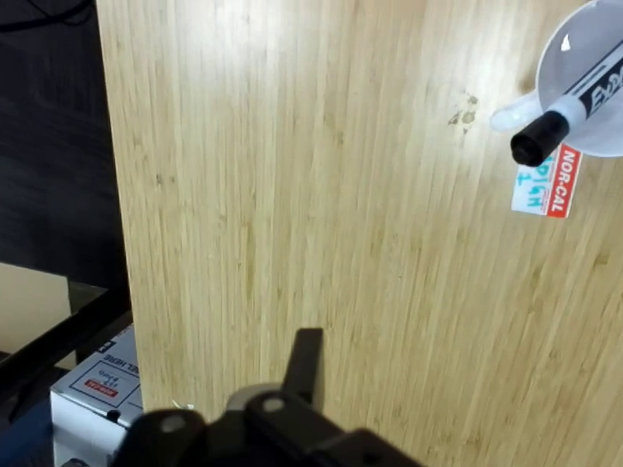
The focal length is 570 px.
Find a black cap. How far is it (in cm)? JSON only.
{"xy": [542, 136], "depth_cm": 25.0}
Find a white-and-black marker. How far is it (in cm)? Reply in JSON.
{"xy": [597, 86], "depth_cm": 26.3}
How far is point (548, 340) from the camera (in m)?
0.425
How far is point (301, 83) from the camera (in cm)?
39.6
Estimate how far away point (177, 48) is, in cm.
41.4
